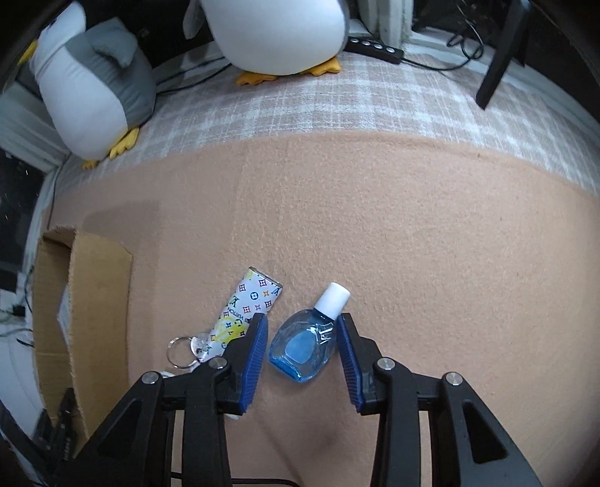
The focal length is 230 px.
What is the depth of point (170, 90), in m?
0.214
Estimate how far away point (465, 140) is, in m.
0.133
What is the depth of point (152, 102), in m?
0.198
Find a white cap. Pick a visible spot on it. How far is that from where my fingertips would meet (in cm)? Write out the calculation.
Where the fingertips would meet: pixel (303, 323), depth ≈ 12.9 cm
White cap: pixel (332, 301), depth ≈ 11.6 cm
Forward = object depth − fingertip depth = 11.6 − 12.9 = -1.3 cm
Right of the fingertips ≈ 1.5 cm
Down from the fingertips ≈ -1.5 cm
Distance = √(forward² + right² + down²) = √((-1.3)² + 1.5² + (-1.5)²) = 2.5 cm
